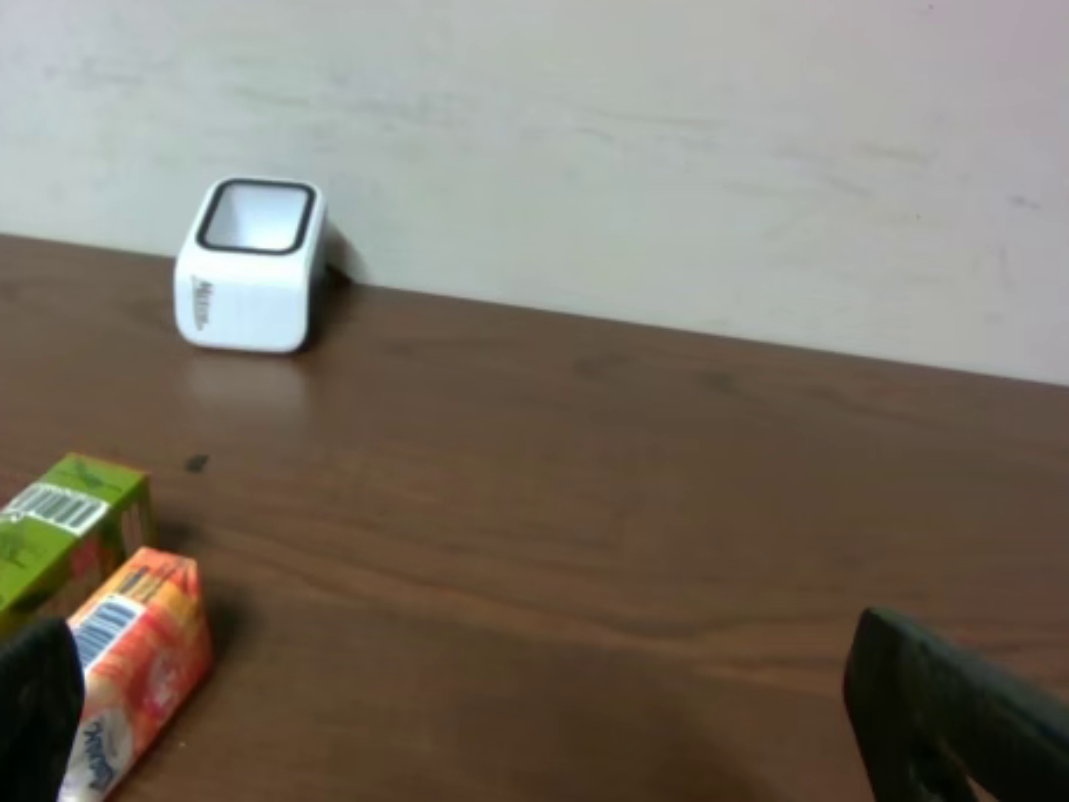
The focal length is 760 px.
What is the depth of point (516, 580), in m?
0.344
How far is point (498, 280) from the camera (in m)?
0.606
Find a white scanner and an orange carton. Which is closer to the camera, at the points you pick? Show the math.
White scanner: pixel (249, 266), depth ≈ 48.5 cm
Orange carton: pixel (139, 627), depth ≈ 23.9 cm
Compare the depths: 23.9 < 48.5
Closer: orange carton
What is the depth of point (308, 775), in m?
0.256
